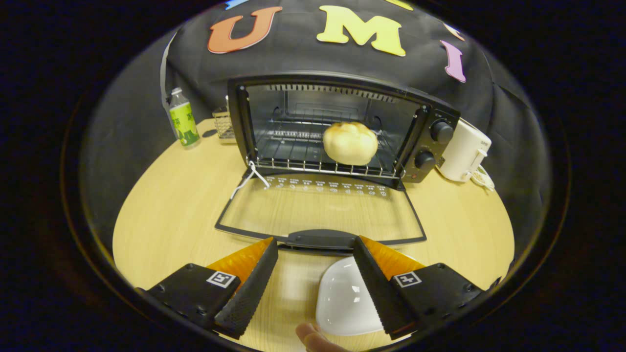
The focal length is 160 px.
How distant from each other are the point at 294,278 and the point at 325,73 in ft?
0.890

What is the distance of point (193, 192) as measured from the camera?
9.55 inches

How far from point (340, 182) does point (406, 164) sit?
0.393 ft

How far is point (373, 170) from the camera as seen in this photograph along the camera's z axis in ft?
0.768

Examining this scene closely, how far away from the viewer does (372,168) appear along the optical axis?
0.781 feet

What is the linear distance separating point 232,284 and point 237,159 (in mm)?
316

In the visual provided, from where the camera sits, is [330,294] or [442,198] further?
[442,198]

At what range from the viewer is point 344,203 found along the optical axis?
9.66 inches

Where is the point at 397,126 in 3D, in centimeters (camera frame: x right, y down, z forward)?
(13.7, -10.8, 23.1)

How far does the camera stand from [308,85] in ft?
0.502

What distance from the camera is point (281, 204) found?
0.783 feet

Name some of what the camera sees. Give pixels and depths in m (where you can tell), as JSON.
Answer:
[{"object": "wire rack", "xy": [293, 156]}, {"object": "small wire basket", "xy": [224, 124]}, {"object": "person", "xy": [313, 337]}, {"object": "white dish", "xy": [345, 298], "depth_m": 0.132}, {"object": "black toaster oven", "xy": [430, 115], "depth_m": 0.155}, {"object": "pale round bun", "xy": [350, 143], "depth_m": 0.183}]

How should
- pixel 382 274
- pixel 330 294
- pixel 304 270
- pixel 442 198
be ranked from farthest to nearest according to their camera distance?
pixel 442 198 > pixel 304 270 > pixel 330 294 > pixel 382 274

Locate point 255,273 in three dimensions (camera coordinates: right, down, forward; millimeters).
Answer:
(-40, 68, 83)

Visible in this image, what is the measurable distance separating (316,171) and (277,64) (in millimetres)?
477

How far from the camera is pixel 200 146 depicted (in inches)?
14.21

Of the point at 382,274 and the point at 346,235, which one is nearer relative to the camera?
the point at 382,274

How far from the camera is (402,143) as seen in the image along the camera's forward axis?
21.8 centimetres
